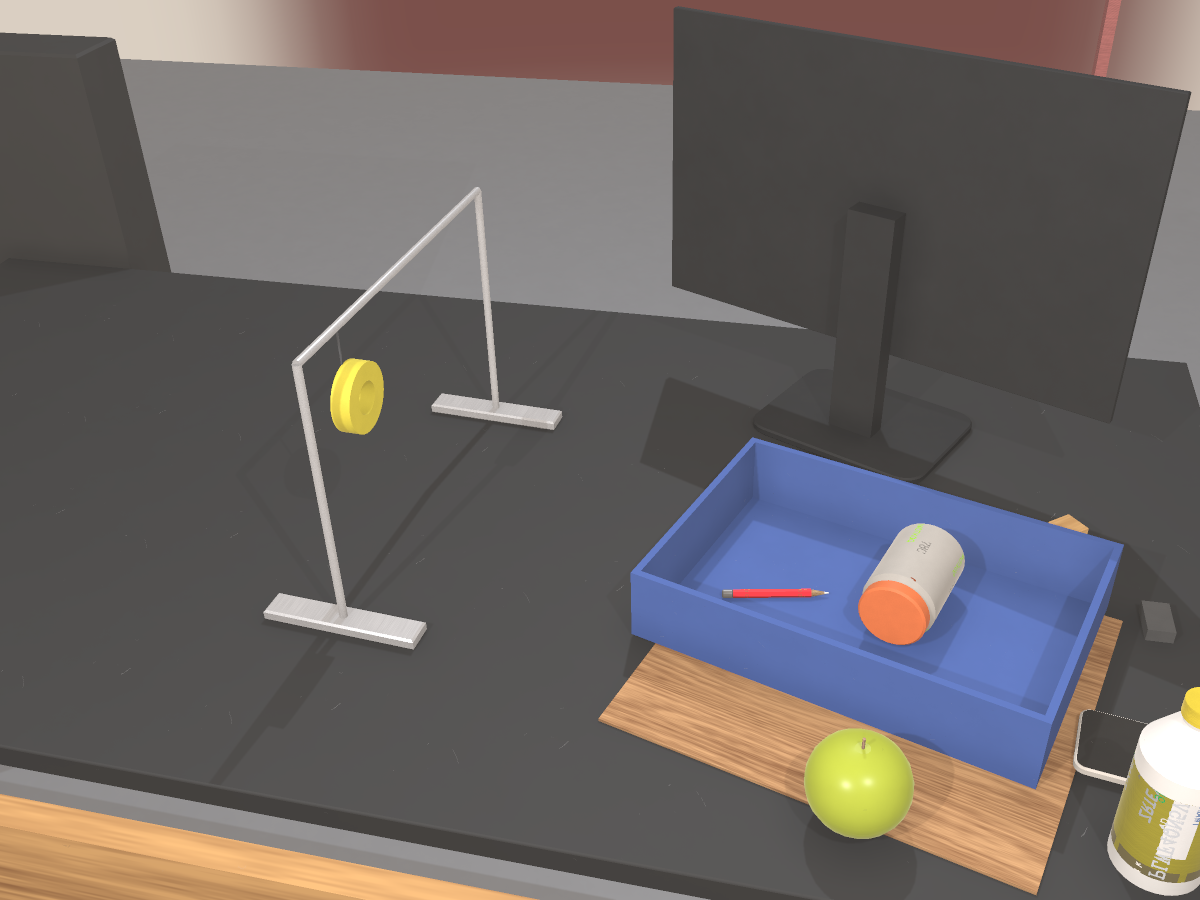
Measured from the camera, the farther of the jar at x=911, y=584 and the monitor at x=915, y=221 is the monitor.
The depth of the block at x=1157, y=621 is 115.0 centimetres.
In this image, the depth of pixel x=1007, y=601 is roughly 119.0 centimetres.
The Euclidean distance from the monitor at x=915, y=221 to the block at x=1157, y=621 measures 46.6 centimetres.
For pixel x=884, y=421 versus pixel x=724, y=565, the deeper object is pixel x=884, y=421.
Measured in 3D, the distance from the jar at x=911, y=584 to pixel x=976, y=583 is 13.4 centimetres.
